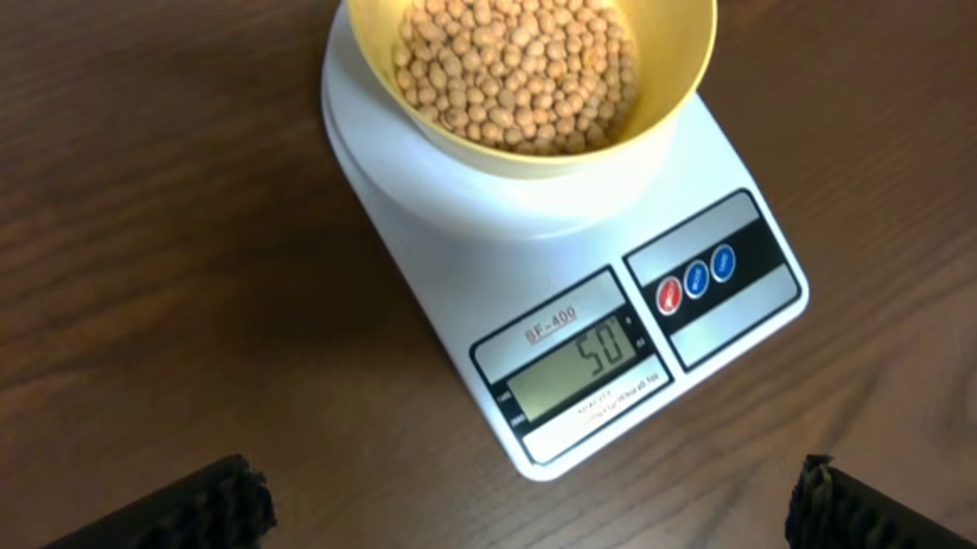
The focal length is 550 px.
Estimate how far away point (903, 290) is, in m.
0.267
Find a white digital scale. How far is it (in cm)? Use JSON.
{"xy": [602, 278], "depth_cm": 22.3}
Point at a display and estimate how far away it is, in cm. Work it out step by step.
Position in the image: (598, 352)
Endpoints: (517, 402), (626, 335)
Apparent size = sqrt((626 - 517)^2 + (402 - 335)^2) = 128 px
Physical size ≈ 5.2 cm
Depth = focal length * physical size / apparent size = 550 * 5.2 / 128 = 22.3 cm
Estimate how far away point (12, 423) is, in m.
0.204
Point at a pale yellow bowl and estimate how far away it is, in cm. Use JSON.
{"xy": [681, 27], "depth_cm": 19.2}
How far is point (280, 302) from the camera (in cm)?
22.5
